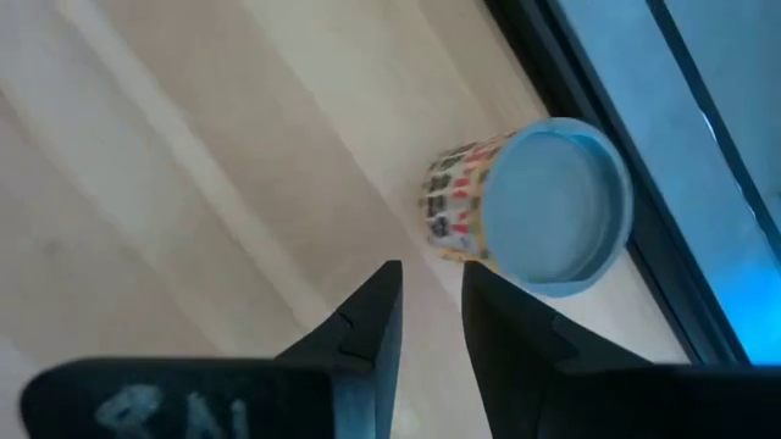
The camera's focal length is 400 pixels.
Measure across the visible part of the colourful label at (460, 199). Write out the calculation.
True size ≈ 5.0 cm
Edges: (449, 257), (471, 144)
Size in pixels = √((471 - 449)² + (257 - 144)²) = 115 px
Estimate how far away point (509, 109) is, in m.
0.20
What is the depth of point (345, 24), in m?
0.17
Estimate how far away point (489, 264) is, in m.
0.14
